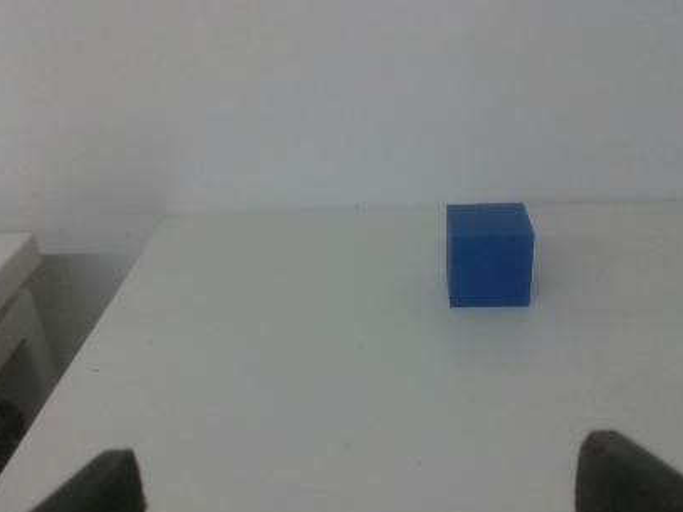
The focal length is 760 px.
> The blue cube at pixel (x=487, y=227) would fall on which page of a book spread, left or right, if the image is printed as-is?
right
> Would a leftward sideways sweep of the gripper, in the camera's view, be the direction that could clip the blue cube at pixel (x=487, y=227)?
no
